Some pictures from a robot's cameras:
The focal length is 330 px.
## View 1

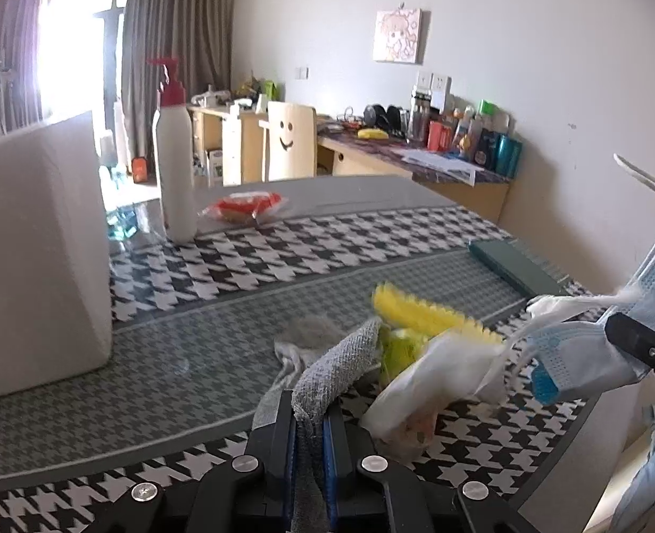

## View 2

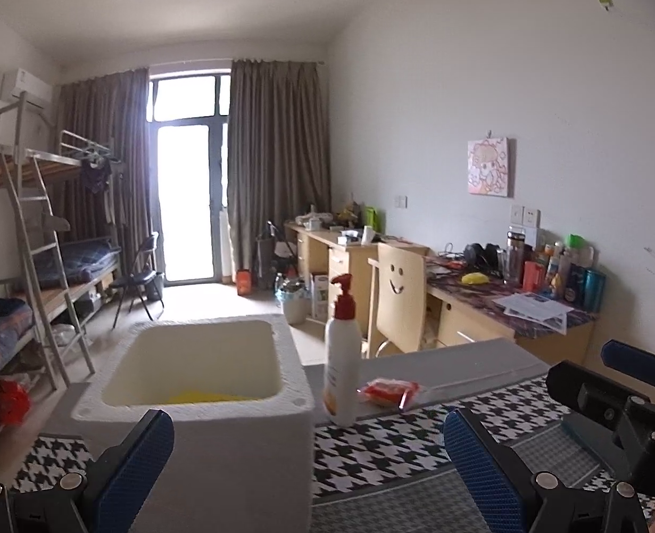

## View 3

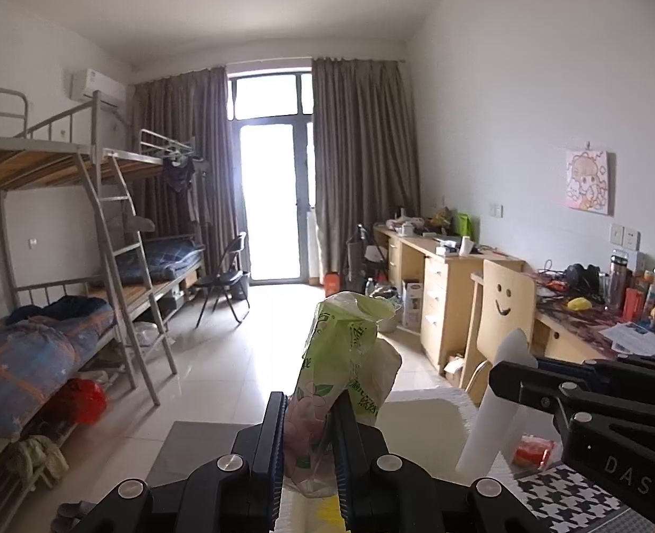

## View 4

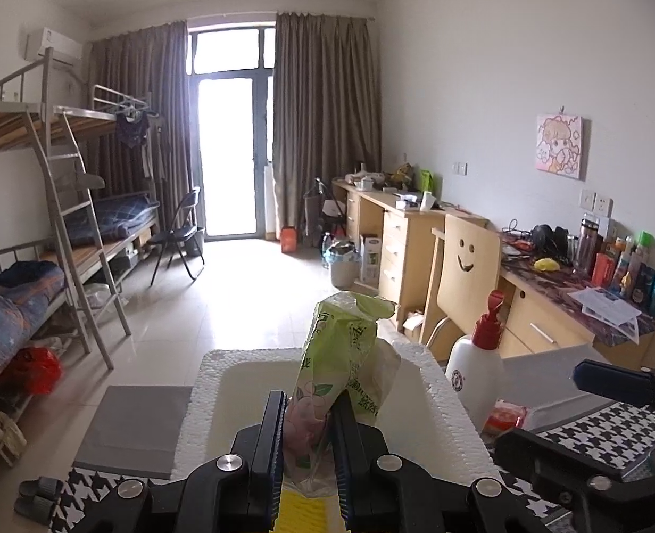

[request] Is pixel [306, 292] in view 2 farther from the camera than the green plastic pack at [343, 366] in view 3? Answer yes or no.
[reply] Yes.
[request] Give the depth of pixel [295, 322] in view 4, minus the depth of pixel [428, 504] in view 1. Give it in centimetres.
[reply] 201.9 centimetres.
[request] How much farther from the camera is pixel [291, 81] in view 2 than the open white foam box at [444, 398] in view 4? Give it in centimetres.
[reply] 334.8 centimetres.
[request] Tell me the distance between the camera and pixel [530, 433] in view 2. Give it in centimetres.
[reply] 36.1 centimetres.
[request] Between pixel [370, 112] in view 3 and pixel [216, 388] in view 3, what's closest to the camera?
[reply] Pixel [216, 388] in view 3.
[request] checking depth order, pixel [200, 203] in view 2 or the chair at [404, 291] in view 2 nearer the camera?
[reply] The chair at [404, 291] in view 2.
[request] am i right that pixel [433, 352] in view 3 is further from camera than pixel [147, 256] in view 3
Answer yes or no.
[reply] No.
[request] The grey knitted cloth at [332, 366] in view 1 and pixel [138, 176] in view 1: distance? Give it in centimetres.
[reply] 339.9 centimetres.
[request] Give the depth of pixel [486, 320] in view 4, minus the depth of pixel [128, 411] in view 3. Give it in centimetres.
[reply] -120.5 centimetres.
